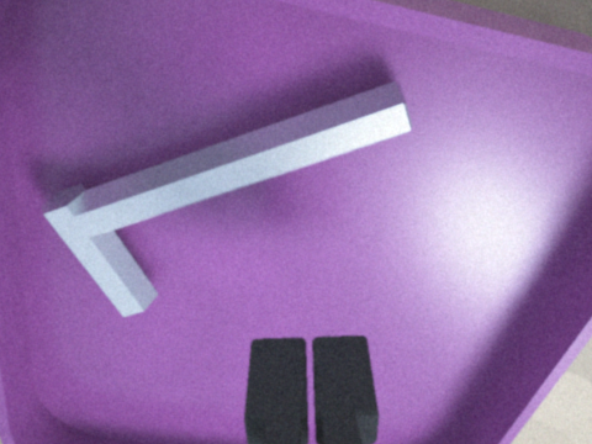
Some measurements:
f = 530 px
(1) Depth of the tray located at 326,248 from the viewer?
1. 52.5 centimeters
2. 30.9 centimeters
3. 18.2 centimeters
4. 10.7 centimeters
Solution: 4.
(2) Based on this photo, what's the distance between the hex key located at 209,179 and the tray located at 326,248?
1. 1.0 centimeters
2. 1.7 centimeters
3. 3.0 centimeters
Solution: 3.
(3) How much extra depth does the point at 518,268 have over the hex key located at 209,179?
1. 2.1 centimeters
2. 1.0 centimeters
Solution: 1.
(4) Is the point at 72,175 more distant from the camera than 4 centimeters?
1. Yes
2. No
Solution: 1.
(5) how far away is the point at 350,20 from the camera in this shot
1. 8.2 centimeters
2. 5.3 centimeters
Solution: 1.
(6) Give me the range from the camera to the point at 226,75.
1. 8.7 centimeters
2. 5.8 centimeters
Solution: 1.
(7) Let me know the depth of the point at 8,70.
1. 4.5 centimeters
2. 8.7 centimeters
Solution: 2.
(8) The point at 101,98 — depth?
1. 5.1 centimeters
2. 15.6 centimeters
3. 2.9 centimeters
4. 8.9 centimeters
Solution: 4.
